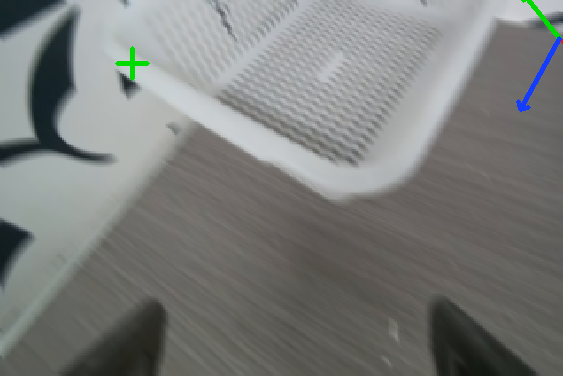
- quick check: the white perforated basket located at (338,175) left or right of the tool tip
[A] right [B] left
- [A] right
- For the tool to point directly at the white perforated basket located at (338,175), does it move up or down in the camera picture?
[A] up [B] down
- [A] up
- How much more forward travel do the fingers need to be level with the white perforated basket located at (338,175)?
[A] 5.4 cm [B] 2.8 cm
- [A] 5.4 cm
